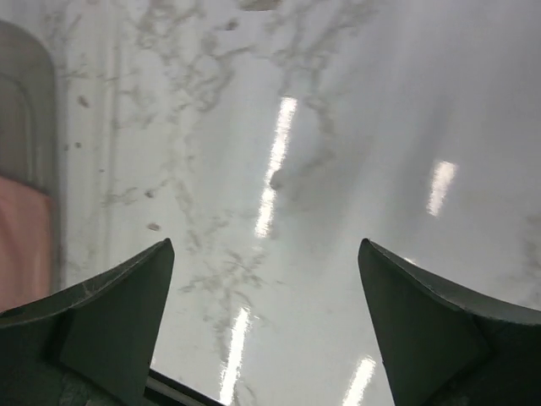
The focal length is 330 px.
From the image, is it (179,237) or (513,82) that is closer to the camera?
(513,82)

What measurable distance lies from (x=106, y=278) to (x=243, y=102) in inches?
5.33

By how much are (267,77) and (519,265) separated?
17.2 cm

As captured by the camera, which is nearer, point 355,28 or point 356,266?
point 355,28

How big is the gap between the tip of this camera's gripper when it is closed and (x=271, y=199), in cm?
6.7

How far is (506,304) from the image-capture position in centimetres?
7.9

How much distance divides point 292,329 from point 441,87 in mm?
177

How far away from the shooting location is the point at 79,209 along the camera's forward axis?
27.0 centimetres

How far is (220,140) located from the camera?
212mm

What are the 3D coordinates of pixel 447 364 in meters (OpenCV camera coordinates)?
(0.042, 0.038, 0.077)

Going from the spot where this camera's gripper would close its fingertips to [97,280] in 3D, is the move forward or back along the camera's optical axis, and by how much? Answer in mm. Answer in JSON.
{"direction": "back", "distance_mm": 49}

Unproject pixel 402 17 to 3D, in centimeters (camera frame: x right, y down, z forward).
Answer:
(6.7, -9.3, 16.3)

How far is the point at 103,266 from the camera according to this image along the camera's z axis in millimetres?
278

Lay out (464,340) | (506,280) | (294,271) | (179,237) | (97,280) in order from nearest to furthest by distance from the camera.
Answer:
(464,340) < (97,280) < (506,280) < (294,271) < (179,237)

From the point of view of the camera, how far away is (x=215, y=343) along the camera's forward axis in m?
0.261

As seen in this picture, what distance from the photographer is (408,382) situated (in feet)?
0.322

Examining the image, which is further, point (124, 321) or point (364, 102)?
point (364, 102)

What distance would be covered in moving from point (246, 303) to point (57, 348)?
17.8 cm

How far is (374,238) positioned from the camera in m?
0.196

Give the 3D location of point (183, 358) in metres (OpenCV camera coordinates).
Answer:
(-0.072, 0.130, 0.277)

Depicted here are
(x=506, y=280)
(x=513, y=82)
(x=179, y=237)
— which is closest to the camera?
(x=513, y=82)

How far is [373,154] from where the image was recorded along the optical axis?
0.184m

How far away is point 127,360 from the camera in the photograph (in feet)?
0.336

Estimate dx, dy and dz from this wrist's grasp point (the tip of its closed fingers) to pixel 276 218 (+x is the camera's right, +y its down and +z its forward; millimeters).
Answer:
(7, -11, 65)

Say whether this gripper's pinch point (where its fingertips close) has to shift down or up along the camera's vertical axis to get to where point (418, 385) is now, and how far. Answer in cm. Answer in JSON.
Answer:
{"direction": "down", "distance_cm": 3.0}

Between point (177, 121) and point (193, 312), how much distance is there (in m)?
0.146

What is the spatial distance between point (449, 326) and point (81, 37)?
269 mm
